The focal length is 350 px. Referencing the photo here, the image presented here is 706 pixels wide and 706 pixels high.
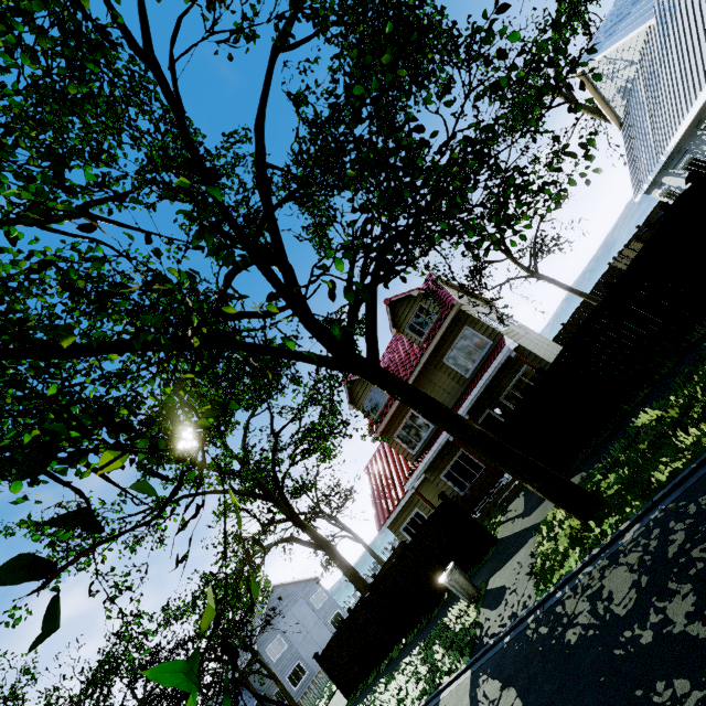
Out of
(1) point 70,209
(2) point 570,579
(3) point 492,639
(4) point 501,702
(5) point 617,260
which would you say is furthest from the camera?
(5) point 617,260

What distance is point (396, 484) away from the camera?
65.9ft

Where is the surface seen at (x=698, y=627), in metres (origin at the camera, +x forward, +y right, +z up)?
(3.51, 3.44, -2.73)

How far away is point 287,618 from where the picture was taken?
125 feet

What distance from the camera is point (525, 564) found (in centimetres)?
830

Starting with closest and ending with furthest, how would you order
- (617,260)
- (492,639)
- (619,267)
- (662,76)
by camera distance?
(492,639)
(662,76)
(617,260)
(619,267)

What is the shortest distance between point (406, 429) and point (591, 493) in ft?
37.3

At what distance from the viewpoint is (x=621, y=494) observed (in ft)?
20.9

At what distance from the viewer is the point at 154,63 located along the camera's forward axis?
7262 millimetres

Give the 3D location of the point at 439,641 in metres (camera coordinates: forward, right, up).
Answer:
(9.98, 2.45, -8.16)

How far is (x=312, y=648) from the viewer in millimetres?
36688

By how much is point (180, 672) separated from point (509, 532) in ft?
40.7

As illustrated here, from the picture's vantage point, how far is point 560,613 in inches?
229

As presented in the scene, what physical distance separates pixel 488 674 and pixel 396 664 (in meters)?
8.00

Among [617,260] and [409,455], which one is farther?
[617,260]

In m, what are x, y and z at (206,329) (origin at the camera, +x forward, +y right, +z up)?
(6.20, -2.57, 0.42)

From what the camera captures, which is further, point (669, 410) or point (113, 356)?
point (669, 410)

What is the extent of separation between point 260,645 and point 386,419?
3233 centimetres

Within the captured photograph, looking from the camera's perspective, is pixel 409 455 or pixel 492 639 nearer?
pixel 492 639

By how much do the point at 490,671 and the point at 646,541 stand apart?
3.94m

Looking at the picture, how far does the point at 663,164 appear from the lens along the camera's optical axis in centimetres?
1750

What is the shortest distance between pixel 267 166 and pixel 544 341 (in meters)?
16.6

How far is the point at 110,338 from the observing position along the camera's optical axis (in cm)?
861
